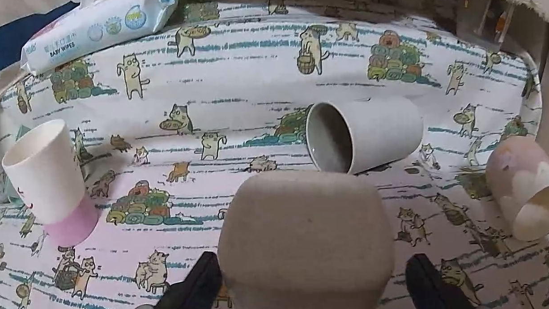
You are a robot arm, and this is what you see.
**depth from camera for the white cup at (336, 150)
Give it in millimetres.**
313 mm

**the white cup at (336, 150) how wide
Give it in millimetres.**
68 mm

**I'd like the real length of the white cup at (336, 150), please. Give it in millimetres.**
132 mm

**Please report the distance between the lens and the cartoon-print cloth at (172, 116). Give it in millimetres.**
269 mm

